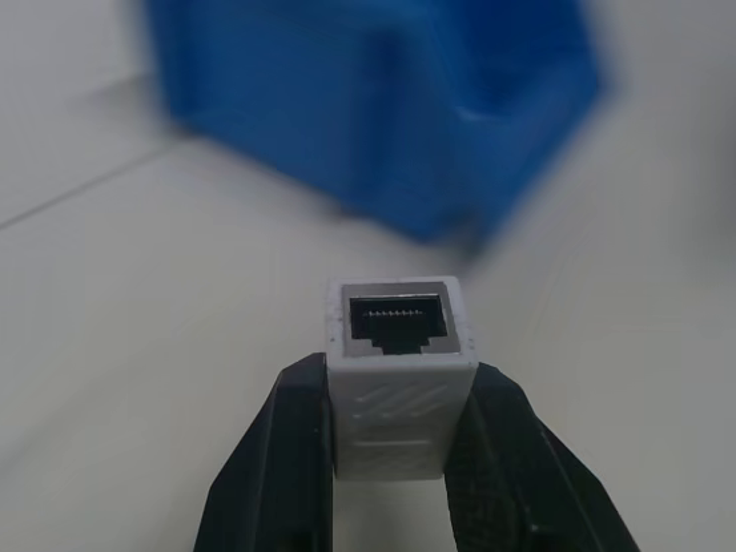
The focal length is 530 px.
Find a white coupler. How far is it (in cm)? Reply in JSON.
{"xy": [398, 366], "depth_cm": 7.3}
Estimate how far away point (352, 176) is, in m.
0.180
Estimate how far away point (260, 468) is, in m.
0.065
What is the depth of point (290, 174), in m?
0.200
